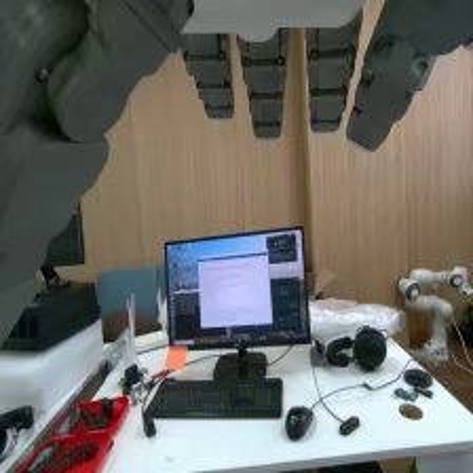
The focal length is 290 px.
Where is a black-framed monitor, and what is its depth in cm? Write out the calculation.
Location: (241, 292)
Edges: (169, 310), (306, 300)
Size in pixels = sqrt((306 - 169)^2 + (310 - 300)^2) = 137 px
Physical size: about 52.1 cm
Depth = focal length * physical size / size in pixels = 290 * 52.1 / 137 = 110.3 cm
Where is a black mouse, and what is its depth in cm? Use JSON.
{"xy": [298, 419], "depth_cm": 79.0}
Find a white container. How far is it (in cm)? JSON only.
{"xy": [41, 381], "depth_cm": 98.6}
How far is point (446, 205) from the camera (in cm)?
257.9
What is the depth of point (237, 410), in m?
0.879
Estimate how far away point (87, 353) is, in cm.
123.9
